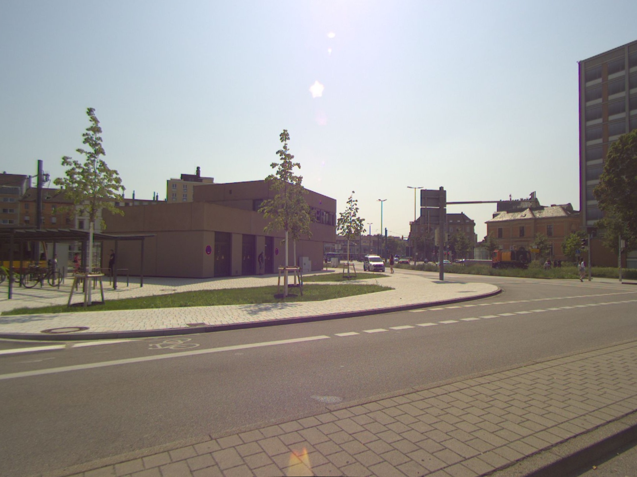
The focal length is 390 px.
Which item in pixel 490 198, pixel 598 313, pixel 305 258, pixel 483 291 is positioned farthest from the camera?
pixel 305 258

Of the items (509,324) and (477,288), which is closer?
(509,324)

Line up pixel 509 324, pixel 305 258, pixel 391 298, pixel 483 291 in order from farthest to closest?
pixel 305 258 > pixel 483 291 > pixel 391 298 > pixel 509 324

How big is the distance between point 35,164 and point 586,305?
2877cm

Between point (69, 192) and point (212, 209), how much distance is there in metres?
13.9

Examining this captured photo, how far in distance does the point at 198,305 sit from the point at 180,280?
10.6m

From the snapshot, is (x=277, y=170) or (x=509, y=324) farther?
(x=277, y=170)

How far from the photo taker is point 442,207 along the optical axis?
27559mm

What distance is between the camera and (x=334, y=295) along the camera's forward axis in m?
13.6

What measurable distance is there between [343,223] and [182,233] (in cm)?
1060

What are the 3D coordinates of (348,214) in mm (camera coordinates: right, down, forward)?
(2121, -1657, 27725)

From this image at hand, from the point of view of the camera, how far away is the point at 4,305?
38.6 ft

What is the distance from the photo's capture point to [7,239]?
13983mm

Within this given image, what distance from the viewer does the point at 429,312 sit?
980 cm

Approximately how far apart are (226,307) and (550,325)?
7337 millimetres

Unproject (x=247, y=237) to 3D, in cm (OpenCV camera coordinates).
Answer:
(-524, -11, 2894)

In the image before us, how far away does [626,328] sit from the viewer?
746 cm

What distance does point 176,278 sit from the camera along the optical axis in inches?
852

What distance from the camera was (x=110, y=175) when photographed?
1295cm

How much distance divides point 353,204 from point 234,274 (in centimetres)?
943

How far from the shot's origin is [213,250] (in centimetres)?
2479

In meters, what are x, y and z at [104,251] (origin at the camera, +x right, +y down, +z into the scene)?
(-14.92, 0.90, 27.17)

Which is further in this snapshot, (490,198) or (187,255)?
(490,198)
